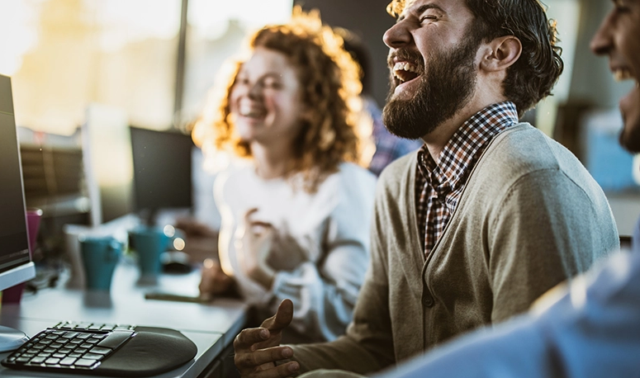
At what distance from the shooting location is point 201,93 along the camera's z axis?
510cm

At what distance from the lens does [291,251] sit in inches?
71.2

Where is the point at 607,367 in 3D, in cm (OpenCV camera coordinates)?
(26, 16, 56)

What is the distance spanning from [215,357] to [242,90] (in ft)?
3.41

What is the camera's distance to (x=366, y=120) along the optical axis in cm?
228

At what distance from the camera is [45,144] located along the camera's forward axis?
2161 mm

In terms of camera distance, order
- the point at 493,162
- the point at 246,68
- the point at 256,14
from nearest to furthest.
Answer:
the point at 493,162 → the point at 246,68 → the point at 256,14

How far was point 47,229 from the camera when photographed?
208 centimetres

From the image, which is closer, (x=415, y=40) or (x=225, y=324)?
(x=415, y=40)

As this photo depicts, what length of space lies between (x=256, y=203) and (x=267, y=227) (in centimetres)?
22

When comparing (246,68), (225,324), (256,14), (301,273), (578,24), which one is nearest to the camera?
(225,324)

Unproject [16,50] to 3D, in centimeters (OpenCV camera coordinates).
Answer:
(-158, -72, 309)

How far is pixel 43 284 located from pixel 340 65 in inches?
47.0

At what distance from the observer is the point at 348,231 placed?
1.76 meters

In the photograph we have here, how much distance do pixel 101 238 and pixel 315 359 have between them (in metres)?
0.80

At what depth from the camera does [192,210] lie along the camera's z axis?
2948 millimetres

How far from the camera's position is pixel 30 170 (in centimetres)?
200

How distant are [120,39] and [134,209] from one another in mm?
2662

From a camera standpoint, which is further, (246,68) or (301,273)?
(246,68)

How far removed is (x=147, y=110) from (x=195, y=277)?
3100 millimetres

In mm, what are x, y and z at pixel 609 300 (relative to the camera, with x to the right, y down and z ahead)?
(263, 101, 555)

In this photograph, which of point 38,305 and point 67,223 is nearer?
point 38,305

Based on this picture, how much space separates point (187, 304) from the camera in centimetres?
159
